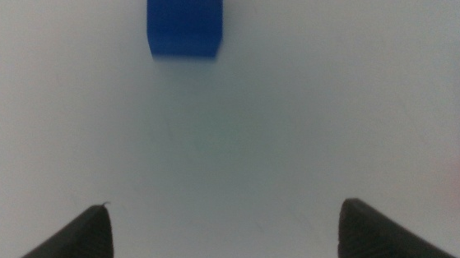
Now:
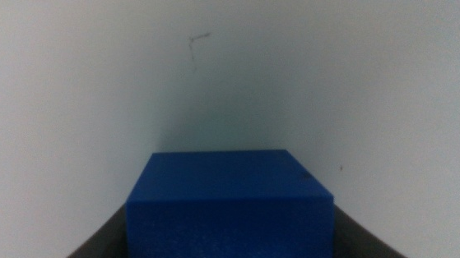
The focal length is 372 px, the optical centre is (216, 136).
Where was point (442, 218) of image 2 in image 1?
[313, 48]
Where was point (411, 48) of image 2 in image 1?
out of view
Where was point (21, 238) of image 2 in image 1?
[86, 37]
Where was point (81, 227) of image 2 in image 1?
[119, 34]
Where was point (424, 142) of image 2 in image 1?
[299, 5]
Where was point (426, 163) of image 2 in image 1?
[302, 17]
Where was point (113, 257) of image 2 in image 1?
on the gripper
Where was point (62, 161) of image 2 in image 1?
out of view
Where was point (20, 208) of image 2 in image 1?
[88, 20]
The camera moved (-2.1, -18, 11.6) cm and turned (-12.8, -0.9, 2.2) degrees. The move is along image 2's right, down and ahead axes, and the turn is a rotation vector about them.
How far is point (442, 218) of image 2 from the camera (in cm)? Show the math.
Same point in image 1: (313, 48)
Lens distortion: small
With the camera's turn undone = (313, 48) rotated by (12.8, 0.9, -2.2) degrees = (322, -51)
Parallax in y = -51 − 218 = -269 px
Pixels from centre = -51 − 136 = -187 px
Depth = (focal length × move down − pixels from centre × move ahead) / parallax = (372 × (-18) − (-187) × 11.6) / (-269) = (-6696 − (-2169.2)) / (-269) = -4526.8 / (-269) = 16.8 cm
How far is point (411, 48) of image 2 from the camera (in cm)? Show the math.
Same point in image 1: out of view, so can't triangulate
Depth by eye ≈ 15.3 cm
